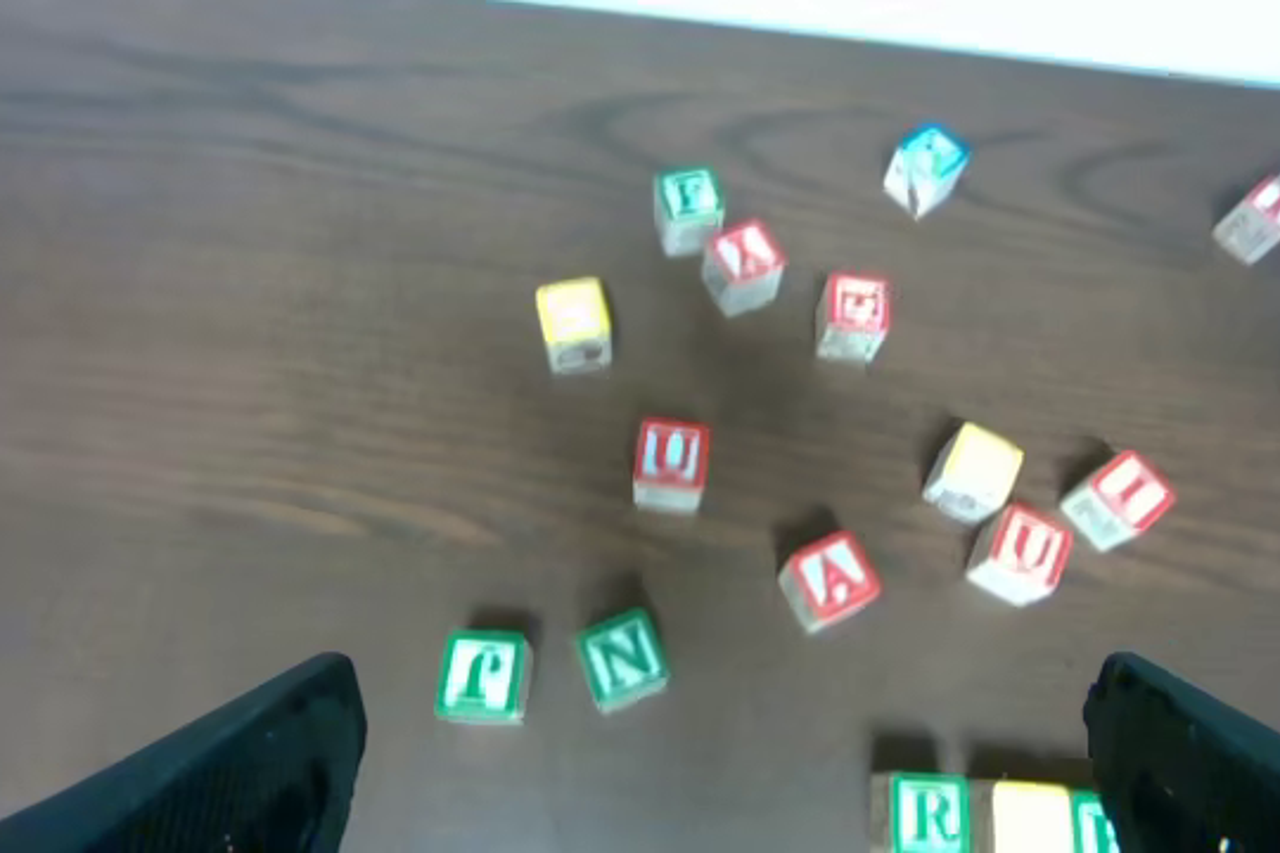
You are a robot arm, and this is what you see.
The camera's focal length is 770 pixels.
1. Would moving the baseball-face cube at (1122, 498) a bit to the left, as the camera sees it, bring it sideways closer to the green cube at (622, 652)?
yes
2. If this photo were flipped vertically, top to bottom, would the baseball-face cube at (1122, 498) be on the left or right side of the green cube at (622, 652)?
right
